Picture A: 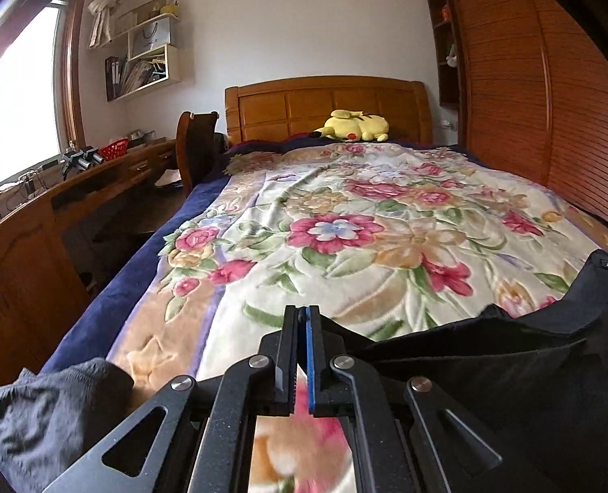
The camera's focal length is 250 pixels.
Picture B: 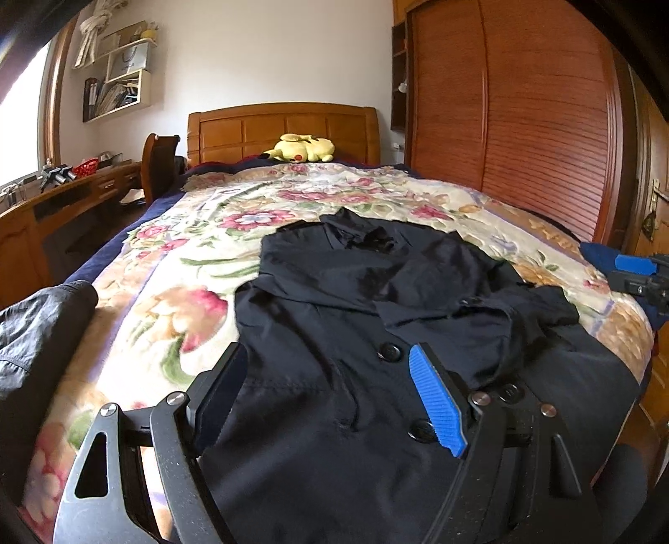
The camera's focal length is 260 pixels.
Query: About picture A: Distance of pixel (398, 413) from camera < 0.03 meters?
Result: no
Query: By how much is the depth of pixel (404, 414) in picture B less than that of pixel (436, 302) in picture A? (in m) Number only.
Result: 0.138
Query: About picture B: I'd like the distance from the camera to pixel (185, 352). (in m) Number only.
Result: 0.253
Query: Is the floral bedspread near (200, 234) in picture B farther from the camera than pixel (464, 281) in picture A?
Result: yes
